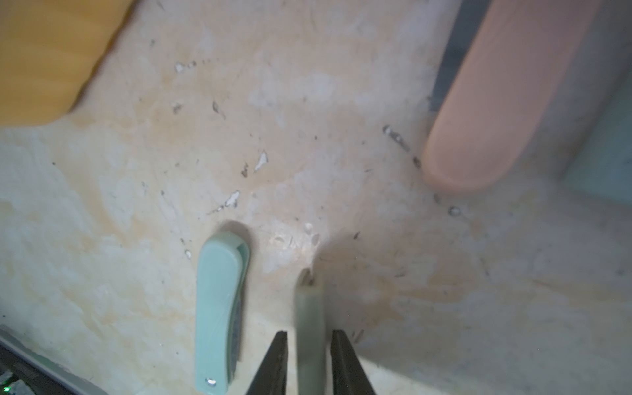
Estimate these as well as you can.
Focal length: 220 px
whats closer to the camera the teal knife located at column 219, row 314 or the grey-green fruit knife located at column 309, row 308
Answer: The grey-green fruit knife.
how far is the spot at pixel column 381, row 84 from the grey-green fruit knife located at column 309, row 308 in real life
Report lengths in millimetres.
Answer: 73 millimetres.
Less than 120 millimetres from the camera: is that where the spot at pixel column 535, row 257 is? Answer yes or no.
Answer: Yes.
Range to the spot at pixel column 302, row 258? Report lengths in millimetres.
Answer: 90 millimetres.
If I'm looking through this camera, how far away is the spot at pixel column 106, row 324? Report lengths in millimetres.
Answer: 158 millimetres.
